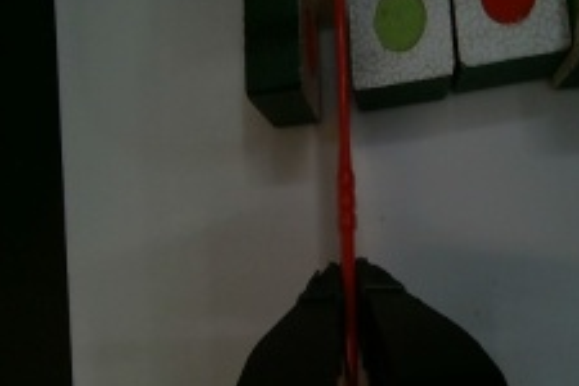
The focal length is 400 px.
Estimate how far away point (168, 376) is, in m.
0.177
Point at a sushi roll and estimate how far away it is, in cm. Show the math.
Pixel: (428, 19)
Edge pixels: (352, 34), (452, 26)
Size in the image = √((452 - 352)² + (34 - 26)²) = 100 px
Physical size ≈ 3.4 cm
Depth = focal length · physical size / size in the image = 400 · 3.4 / 100 = 13.6 cm
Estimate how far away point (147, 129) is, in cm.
18.4
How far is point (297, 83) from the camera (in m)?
0.134
